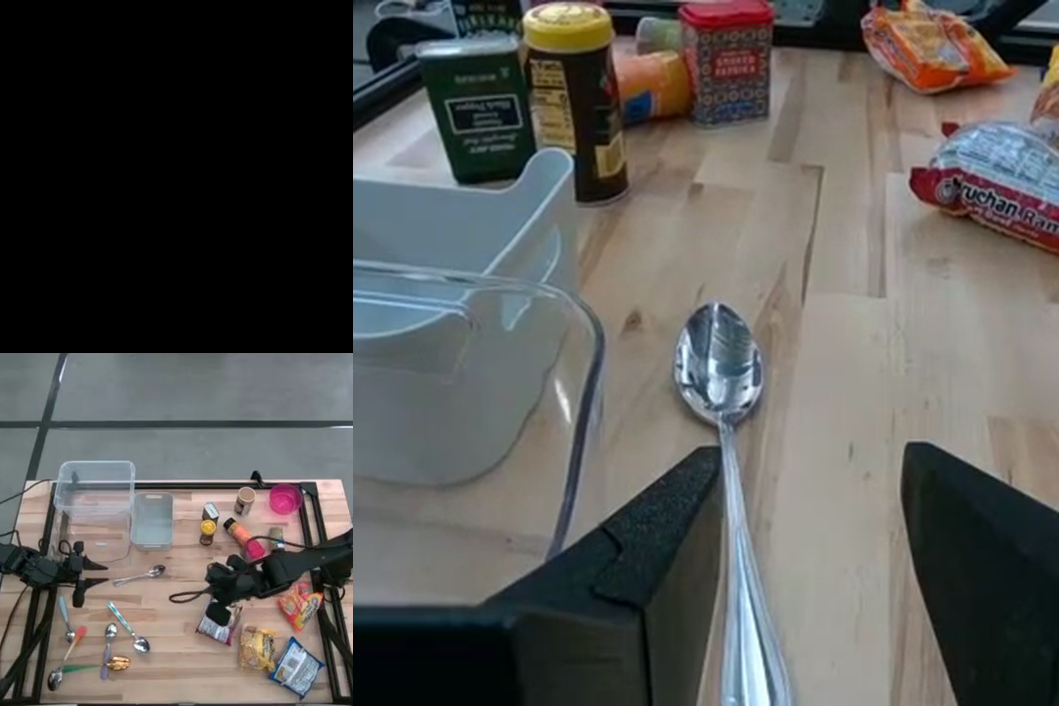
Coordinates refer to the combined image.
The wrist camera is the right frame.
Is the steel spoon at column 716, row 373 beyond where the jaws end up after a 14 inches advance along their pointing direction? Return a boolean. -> false
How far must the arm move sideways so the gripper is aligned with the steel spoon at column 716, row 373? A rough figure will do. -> 3 centimeters left
